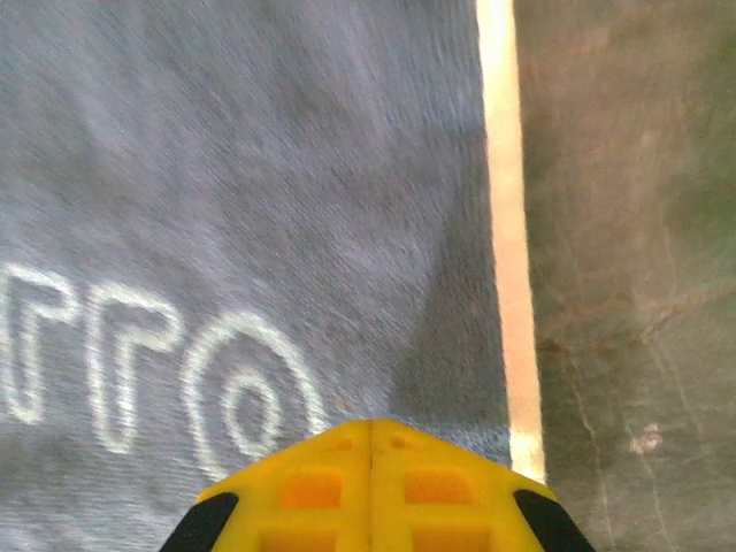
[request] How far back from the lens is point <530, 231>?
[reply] 9 cm, roughly.
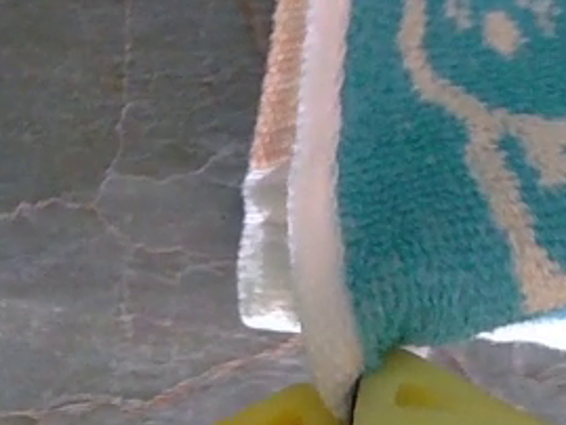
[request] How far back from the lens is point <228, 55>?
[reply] 12 cm, roughly.
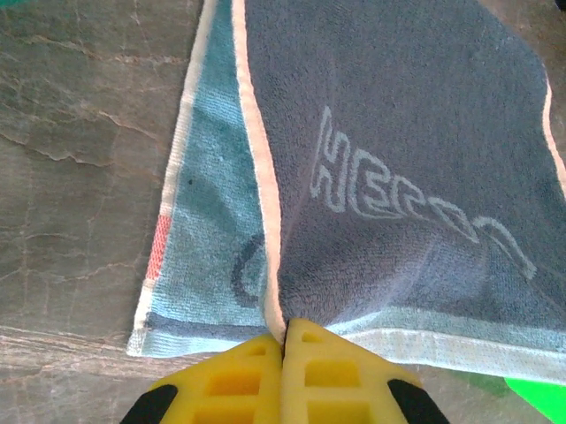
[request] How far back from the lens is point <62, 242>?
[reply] 14 cm, roughly.
